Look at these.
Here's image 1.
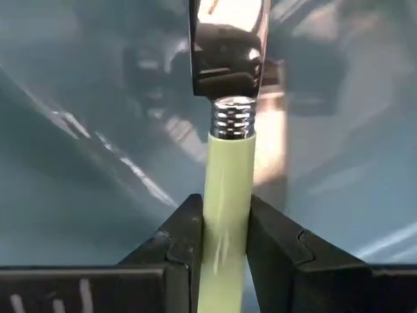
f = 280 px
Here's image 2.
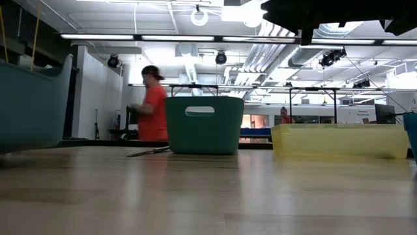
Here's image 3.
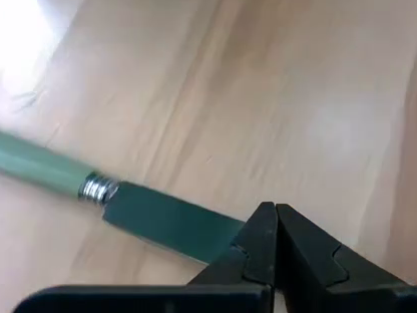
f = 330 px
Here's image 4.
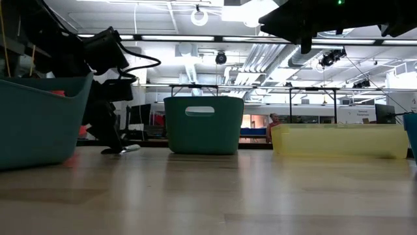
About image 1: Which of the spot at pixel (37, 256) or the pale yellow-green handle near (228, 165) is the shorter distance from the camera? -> pale yellow-green handle near (228, 165)
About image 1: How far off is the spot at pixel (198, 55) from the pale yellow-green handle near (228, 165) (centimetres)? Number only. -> 3.3
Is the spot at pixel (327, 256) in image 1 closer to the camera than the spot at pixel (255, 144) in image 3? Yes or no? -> yes
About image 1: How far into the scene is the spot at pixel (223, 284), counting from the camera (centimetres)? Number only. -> 9.2
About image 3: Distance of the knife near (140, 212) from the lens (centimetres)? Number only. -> 11.4
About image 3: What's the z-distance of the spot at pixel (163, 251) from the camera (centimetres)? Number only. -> 11.4
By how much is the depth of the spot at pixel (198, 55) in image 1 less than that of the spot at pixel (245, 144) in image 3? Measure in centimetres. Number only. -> 3.5
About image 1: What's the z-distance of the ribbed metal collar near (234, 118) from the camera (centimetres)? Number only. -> 8.3
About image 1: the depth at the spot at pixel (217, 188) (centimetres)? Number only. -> 8.6
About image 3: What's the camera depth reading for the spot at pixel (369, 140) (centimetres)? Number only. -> 10.5
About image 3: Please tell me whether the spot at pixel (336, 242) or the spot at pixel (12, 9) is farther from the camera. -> spot at pixel (12, 9)
